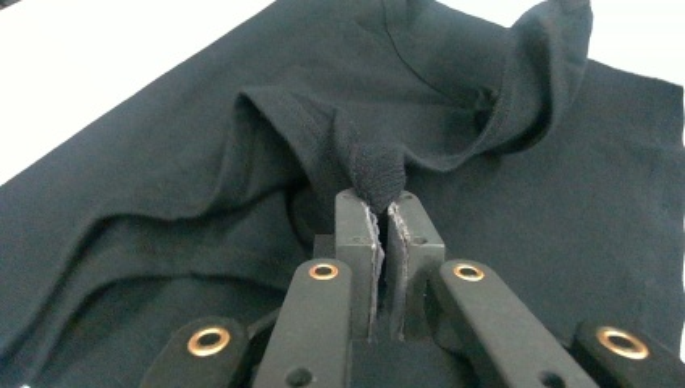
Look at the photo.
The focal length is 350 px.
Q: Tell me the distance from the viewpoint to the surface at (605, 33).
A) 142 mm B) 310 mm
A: B
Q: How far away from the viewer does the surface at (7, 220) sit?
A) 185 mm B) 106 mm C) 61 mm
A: A
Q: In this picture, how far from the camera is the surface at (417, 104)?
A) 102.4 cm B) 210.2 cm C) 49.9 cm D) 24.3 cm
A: D
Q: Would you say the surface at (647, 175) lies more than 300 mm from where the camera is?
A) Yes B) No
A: B
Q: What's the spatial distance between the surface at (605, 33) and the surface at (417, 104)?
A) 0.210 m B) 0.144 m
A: A
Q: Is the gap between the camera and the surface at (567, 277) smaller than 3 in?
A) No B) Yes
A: A
